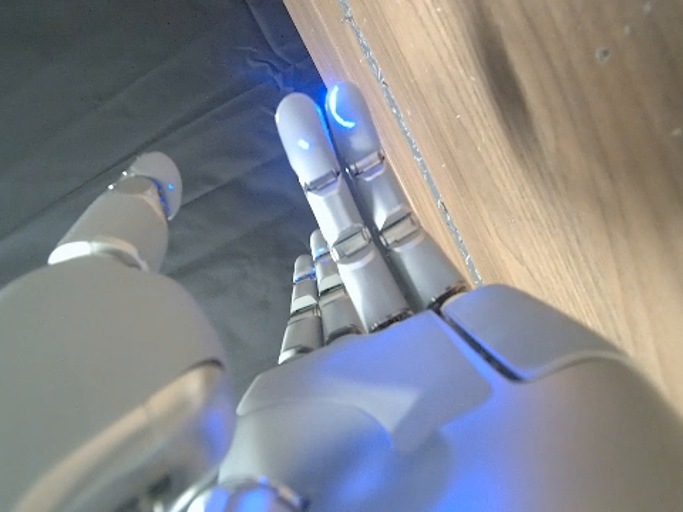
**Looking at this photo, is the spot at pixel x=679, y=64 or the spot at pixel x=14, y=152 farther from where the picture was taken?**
spot at pixel x=14, y=152

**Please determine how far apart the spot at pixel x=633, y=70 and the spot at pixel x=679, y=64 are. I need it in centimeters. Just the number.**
1.1

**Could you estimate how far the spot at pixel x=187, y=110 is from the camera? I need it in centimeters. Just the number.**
50.6

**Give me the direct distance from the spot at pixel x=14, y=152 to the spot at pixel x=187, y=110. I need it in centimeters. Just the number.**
27.6

